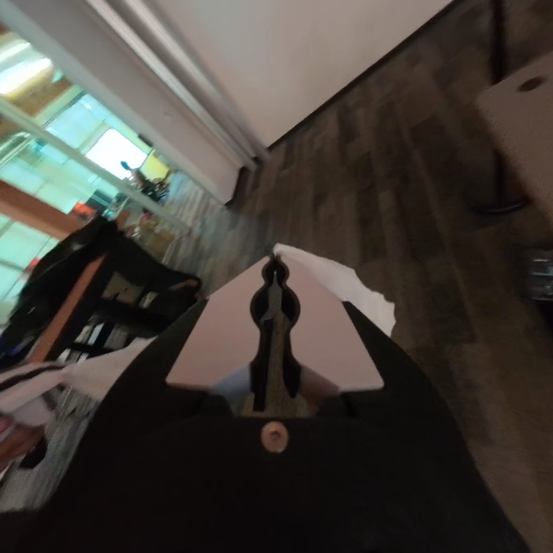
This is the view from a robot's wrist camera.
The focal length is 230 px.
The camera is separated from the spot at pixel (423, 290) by 108.3 cm.
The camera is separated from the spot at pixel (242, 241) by 245.4 cm.
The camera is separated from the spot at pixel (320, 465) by 4.6 cm.
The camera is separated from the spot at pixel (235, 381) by 6.7 cm.
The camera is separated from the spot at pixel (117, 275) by 136.0 cm.
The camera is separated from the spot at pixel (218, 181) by 291.7 cm.
